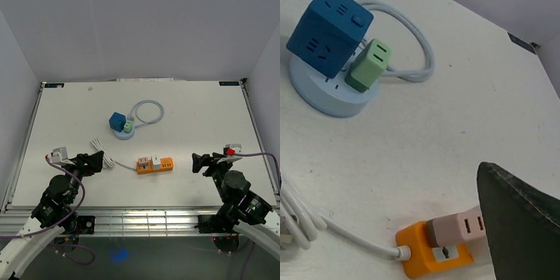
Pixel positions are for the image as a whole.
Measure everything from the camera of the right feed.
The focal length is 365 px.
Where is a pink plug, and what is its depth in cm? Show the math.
Location: (459, 227)
Edge pixels: (451, 215), (459, 242)
Size in the image = √((459 - 451)² + (242 - 215)²) = 28 px
Physical size ≈ 2.4 cm
Distance = focal length × physical size / size in the image = 365 × 2.4 / 28 = 31.3 cm
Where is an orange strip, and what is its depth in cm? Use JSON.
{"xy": [426, 256], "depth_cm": 33.8}
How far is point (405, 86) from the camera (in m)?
0.52
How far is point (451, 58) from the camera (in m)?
0.64
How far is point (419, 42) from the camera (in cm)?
60.2
